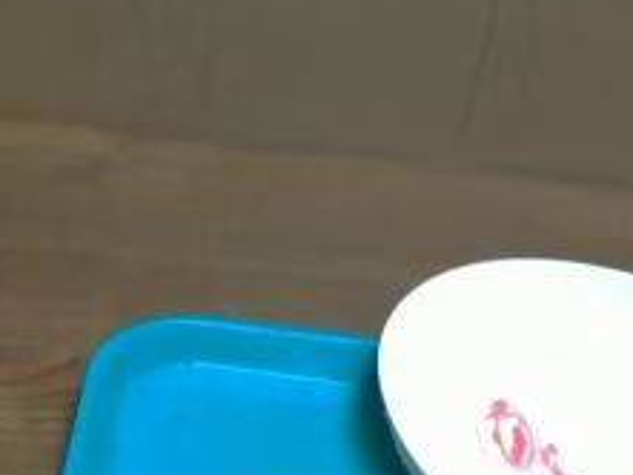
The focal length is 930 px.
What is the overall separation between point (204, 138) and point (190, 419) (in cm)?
29.6

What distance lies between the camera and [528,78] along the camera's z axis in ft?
2.06

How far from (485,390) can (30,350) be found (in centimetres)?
18.8

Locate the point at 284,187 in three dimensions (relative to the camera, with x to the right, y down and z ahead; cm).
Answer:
(-2.1, -3.0, 57.6)

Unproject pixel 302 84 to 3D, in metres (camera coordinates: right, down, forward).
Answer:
(-0.012, -0.099, 0.617)

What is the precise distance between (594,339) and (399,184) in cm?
20.2

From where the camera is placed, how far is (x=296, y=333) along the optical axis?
0.41 metres

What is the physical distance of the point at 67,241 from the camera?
18.69 inches

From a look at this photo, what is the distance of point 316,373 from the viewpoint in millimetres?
404

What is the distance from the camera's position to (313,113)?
2.055ft

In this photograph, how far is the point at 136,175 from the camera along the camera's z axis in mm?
554

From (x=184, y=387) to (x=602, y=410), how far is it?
0.544ft

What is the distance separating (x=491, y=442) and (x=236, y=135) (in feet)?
1.04

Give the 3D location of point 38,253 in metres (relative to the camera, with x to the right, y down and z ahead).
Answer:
(-0.140, 0.008, 0.458)

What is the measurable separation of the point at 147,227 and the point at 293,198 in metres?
0.10

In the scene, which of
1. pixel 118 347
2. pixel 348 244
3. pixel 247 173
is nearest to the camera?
pixel 118 347

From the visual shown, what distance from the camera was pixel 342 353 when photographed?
40.7cm

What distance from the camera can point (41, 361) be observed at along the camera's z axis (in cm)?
38.1

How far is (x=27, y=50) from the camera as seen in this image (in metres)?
0.59

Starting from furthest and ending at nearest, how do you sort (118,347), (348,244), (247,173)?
(247,173)
(348,244)
(118,347)

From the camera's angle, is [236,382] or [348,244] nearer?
[236,382]

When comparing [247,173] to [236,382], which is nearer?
[236,382]

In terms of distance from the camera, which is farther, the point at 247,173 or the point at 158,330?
the point at 247,173
